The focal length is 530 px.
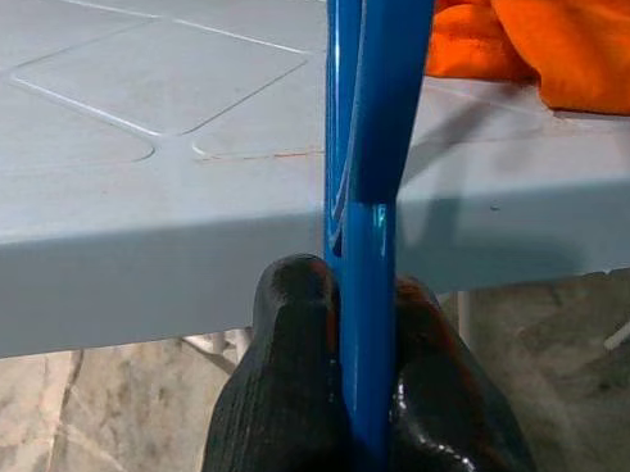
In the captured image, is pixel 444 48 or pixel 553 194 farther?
pixel 444 48

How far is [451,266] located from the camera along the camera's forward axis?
0.516 ft

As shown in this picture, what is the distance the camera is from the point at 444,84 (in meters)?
0.23

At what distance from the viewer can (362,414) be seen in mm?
61

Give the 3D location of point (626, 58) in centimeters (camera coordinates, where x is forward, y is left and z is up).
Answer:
(20.0, -11.8, 6.7)

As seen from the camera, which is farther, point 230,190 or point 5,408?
point 5,408

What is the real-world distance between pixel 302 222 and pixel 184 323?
0.04 meters

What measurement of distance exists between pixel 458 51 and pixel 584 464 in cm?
89.6

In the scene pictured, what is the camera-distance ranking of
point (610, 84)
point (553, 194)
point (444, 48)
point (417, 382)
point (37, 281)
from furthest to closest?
point (444, 48) > point (610, 84) > point (553, 194) > point (37, 281) > point (417, 382)

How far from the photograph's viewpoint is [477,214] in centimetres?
15.4

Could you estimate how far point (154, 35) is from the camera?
28.1 cm

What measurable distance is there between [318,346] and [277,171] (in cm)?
10.0

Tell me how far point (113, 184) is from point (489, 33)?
17.0 centimetres

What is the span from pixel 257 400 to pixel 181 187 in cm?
10.1

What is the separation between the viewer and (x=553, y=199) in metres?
0.16

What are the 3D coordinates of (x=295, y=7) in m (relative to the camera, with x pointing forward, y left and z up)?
(0.337, 0.012, 0.146)

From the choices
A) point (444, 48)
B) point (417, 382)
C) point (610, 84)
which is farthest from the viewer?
point (444, 48)

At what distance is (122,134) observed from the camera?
17.8 cm

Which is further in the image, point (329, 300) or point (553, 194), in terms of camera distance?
point (553, 194)

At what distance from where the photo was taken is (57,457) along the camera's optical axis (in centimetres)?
86.3

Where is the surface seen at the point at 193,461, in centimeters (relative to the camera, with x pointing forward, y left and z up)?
(86.5, 20.8, -38.5)

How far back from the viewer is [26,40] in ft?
0.89
